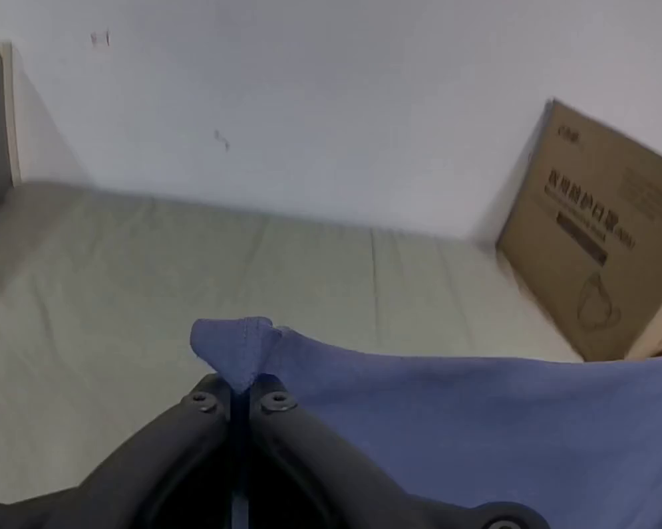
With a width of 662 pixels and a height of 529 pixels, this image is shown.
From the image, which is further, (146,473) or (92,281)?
(92,281)

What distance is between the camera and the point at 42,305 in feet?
1.653

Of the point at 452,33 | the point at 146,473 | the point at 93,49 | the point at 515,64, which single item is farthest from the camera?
the point at 515,64

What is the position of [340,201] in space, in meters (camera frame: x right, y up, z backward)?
(0.030, 0.172, -1.041)

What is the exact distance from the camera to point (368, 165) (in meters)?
0.994

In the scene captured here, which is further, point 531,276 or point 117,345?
point 531,276

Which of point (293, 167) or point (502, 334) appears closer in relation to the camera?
point (502, 334)

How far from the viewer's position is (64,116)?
74.4 centimetres

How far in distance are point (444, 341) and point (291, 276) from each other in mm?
343

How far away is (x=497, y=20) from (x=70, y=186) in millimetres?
1251

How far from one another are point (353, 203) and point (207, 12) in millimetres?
630

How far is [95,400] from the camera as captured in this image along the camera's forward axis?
423 mm

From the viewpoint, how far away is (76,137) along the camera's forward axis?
2.574 feet

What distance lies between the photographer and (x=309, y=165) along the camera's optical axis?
0.962m

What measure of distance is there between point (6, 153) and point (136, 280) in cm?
55.9

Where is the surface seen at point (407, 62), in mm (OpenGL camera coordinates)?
(213, 493, -851)

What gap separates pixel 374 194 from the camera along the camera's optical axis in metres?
1.048

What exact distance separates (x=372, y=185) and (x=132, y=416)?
825 millimetres

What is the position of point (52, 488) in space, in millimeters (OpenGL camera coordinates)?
(-298, -280, -308)

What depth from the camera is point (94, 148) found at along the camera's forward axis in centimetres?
81.2

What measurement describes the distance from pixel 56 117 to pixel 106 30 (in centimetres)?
27.5

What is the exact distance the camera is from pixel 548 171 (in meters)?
1.012

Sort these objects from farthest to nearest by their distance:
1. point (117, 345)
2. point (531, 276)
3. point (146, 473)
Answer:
1. point (531, 276)
2. point (117, 345)
3. point (146, 473)
